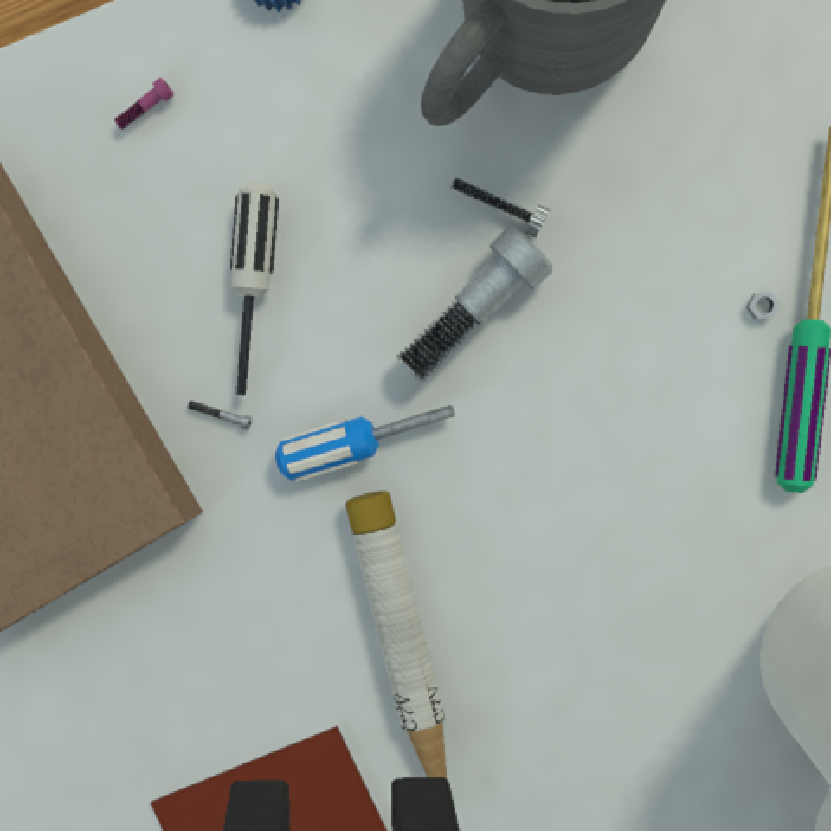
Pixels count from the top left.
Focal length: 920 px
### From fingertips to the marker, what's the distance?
25.1 cm

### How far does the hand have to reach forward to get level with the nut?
24.2 cm

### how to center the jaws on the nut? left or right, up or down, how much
16.0 cm right, then 4.5 cm up

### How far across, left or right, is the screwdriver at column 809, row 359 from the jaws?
17.6 cm right

